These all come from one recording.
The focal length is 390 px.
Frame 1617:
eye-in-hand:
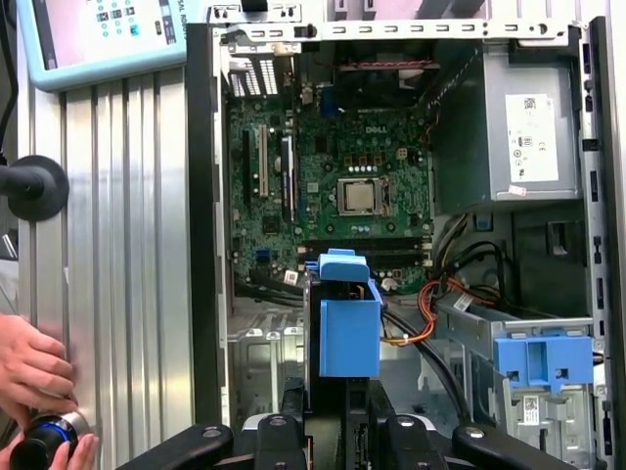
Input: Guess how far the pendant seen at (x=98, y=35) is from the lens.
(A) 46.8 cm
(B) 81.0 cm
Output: A
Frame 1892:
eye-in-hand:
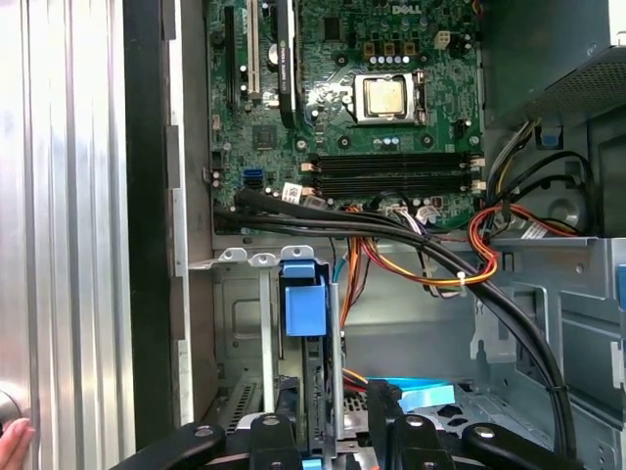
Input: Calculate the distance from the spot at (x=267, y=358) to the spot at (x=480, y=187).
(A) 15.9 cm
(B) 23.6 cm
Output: B
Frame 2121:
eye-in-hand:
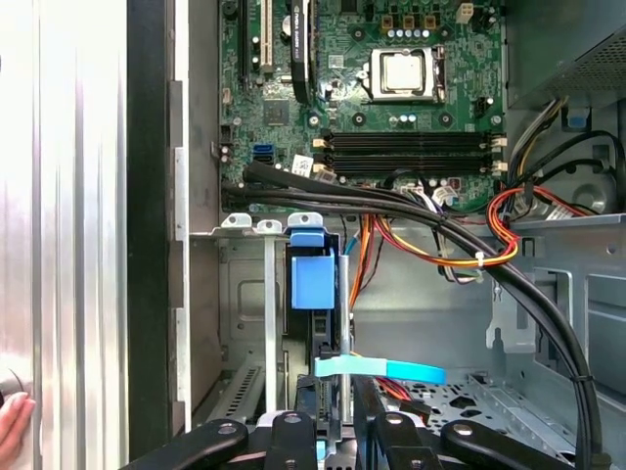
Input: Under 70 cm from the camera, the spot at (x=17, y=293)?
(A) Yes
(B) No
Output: A
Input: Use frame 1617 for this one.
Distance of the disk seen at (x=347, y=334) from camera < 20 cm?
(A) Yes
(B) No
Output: A
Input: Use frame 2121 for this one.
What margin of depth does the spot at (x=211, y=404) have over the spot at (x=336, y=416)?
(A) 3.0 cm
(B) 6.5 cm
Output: B
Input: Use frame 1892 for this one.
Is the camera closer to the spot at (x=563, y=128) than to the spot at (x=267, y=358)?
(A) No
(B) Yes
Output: A
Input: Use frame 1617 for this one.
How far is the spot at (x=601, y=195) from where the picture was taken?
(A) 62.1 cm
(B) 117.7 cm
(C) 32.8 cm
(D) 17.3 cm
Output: C
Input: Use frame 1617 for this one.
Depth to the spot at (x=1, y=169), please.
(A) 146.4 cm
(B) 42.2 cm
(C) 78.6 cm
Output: B
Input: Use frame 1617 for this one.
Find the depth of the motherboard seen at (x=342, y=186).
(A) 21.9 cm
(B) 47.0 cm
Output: B
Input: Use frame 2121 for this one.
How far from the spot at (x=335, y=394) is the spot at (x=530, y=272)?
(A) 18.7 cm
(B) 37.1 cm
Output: A
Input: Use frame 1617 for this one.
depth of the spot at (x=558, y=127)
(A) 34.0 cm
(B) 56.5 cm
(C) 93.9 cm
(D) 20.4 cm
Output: A
